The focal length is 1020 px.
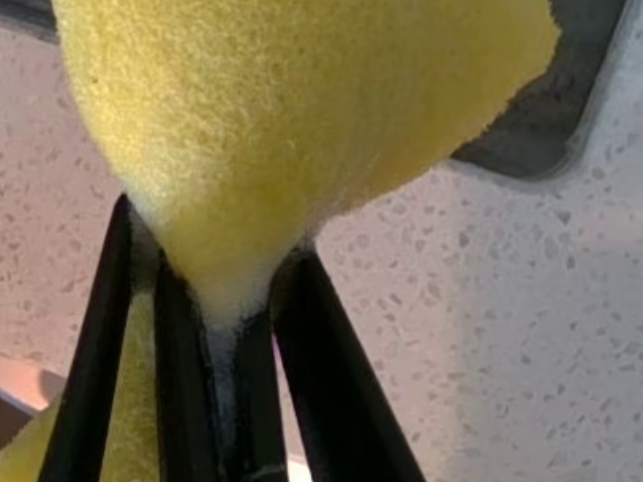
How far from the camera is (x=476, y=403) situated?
32.1cm

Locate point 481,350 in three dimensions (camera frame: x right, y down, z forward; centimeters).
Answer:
(4.5, 3.3, 32.0)

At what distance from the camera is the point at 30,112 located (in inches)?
12.20

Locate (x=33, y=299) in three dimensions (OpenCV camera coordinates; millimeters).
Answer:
(-92, 19, 314)

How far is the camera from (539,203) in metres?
0.317

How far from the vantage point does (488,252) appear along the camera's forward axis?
318 millimetres

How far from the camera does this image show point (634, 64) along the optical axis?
0.314 meters

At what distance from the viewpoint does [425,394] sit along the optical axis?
320 millimetres

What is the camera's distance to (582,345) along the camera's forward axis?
320 millimetres

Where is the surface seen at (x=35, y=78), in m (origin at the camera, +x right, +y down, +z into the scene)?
(-0.090, -0.051, 0.309)

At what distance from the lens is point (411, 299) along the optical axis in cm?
31.8

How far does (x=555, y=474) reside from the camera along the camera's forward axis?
32.3cm
